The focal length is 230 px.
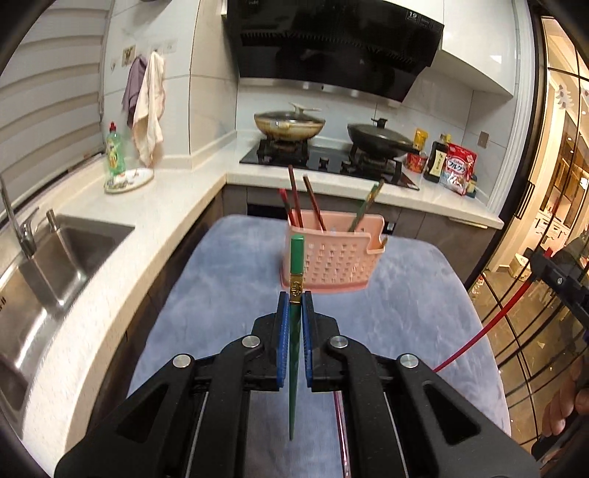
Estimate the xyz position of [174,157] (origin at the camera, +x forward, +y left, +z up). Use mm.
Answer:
(717, 447, 303)

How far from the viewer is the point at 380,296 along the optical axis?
1.474 feet

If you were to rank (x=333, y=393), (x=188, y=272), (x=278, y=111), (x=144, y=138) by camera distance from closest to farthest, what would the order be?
(x=333, y=393)
(x=188, y=272)
(x=144, y=138)
(x=278, y=111)

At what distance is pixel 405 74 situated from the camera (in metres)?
0.800

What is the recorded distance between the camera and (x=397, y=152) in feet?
2.823

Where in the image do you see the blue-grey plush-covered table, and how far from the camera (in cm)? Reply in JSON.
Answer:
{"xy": [228, 279], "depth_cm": 43.7}

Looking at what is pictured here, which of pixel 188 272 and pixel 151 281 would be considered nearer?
pixel 151 281

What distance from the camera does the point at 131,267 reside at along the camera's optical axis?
344mm

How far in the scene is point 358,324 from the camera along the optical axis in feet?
1.272

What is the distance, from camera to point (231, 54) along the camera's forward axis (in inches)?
31.70

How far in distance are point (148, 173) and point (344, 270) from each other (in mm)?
734

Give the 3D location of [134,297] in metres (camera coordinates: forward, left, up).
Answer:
(0.313, 0.281, -0.103)

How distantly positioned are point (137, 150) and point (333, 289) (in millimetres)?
876

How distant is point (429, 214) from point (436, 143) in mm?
428

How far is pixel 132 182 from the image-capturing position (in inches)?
24.38

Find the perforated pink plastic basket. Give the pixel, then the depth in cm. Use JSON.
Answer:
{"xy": [331, 265], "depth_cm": 40.2}

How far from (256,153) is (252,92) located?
18.64 inches

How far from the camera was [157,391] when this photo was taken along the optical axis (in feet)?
0.160

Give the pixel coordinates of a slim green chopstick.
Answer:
[295,331]

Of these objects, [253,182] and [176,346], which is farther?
[253,182]
